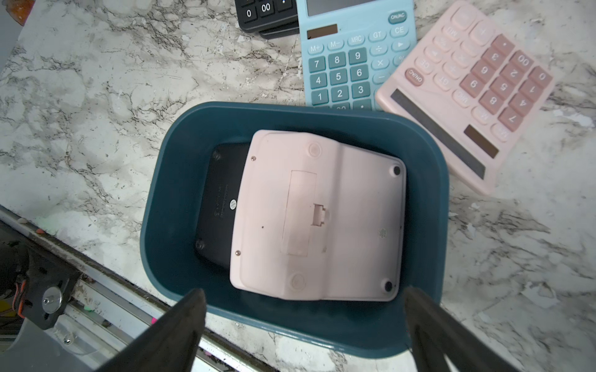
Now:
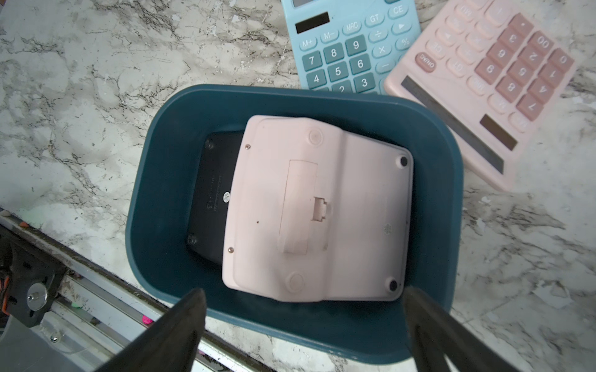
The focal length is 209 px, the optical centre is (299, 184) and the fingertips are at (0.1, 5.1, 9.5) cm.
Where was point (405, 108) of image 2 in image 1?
[397, 123]
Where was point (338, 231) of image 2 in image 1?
[336, 235]
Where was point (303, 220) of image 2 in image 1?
[304, 225]
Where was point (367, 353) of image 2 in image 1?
[365, 349]
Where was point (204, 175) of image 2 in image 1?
[212, 184]
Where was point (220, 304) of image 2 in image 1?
[227, 304]
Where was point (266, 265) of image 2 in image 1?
[271, 266]
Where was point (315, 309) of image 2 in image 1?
[316, 309]
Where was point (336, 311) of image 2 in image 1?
[335, 311]
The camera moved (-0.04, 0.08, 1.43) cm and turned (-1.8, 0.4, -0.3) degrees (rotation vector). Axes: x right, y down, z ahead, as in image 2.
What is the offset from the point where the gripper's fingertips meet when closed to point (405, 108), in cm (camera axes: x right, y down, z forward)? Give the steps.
Same point in image 1: (397, 123)
Lens distortion: small
Corrected for the turn = (397, 123) rotated by (1.8, -0.4, 0.3) degrees = (397, 117)
Parallax in y = 117 - 108 = 9 px, too small to triangulate
Depth ≈ 14.4 cm
Right of the camera ≈ 7.3 cm
Down from the camera ≈ -5.0 cm
Offset = (right, down, depth) - fingertips = (7.3, -5.0, 14.4) - (0.1, 5.1, 9.5) = (7.2, -10.1, 4.9) cm
Between the fingers? no
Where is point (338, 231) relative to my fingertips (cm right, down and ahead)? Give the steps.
Same point in image 1: (336, 235)
Lens distortion: small
Corrected for the turn = (336, 235) rotated by (1.8, -0.4, 0.3) degrees = (334, 228)
Parallax in x = 334 - 338 = -4 px, too small to triangulate
Depth ≈ 14.5 cm
Right of the camera ≈ 2.7 cm
Down from the camera ≈ 3.0 cm
Offset = (right, down, depth) - fingertips = (2.7, 3.0, 14.5) - (0.1, 5.1, 9.5) = (2.6, -2.1, 5.0) cm
Between the fingers? no
